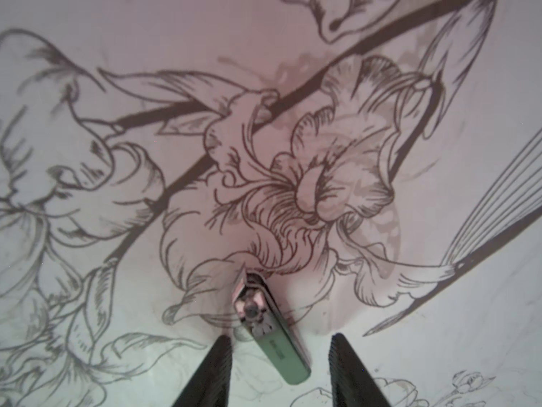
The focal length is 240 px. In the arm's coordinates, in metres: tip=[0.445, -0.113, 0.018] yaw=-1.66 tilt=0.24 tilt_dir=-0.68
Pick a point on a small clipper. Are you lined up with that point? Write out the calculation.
Small clipper: at (263, 322)
Spot straight below the gripper: (283, 349)
Offset right in the image ≈ -0.007 m
Offset up in the image ≈ 0.016 m
Image right, in the arm's axes = (cos(yaw), sin(yaw)) = (cos(-1.66), sin(-1.66)) = (-0.089, -0.996)
Image up, in the arm's axes = (-sin(yaw), cos(yaw)) = (0.996, -0.089)
Move = offset right × image right + offset up × image up = -0.007 × (-0.089, -0.996) + 0.016 × (0.996, -0.089) = (0.017, 0.006) m
New position = tip + move = (0.445, -0.113) + (0.017, 0.006) = (0.462, -0.107) m
Length of the move = √(0.017² + 0.006²) = 0.018 m
Lined up (within 0.02 m)? 0.018 < 0.02, so yes
